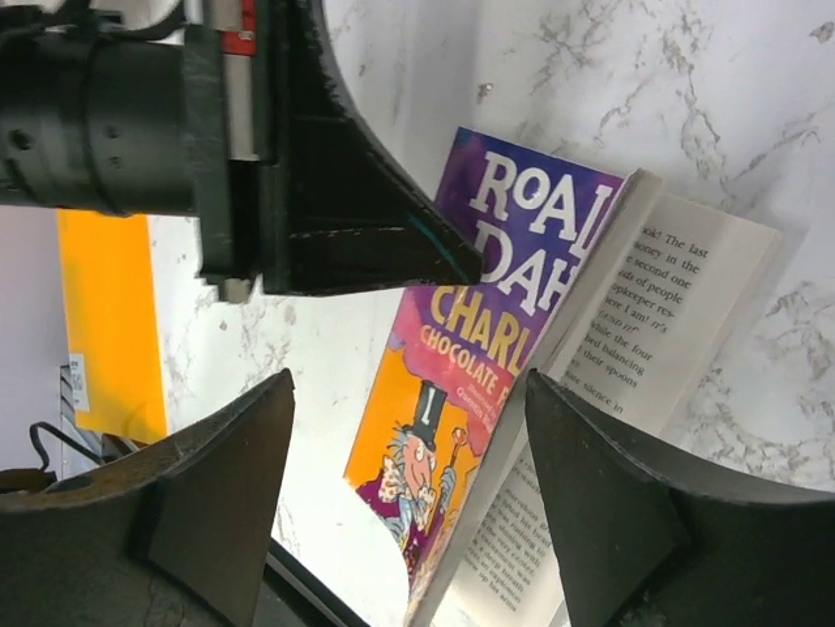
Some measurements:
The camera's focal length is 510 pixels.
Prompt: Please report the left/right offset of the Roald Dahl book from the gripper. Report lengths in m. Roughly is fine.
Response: Estimate: 0.05 m right.

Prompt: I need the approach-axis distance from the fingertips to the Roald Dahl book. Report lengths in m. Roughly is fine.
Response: Looks like 0.08 m.

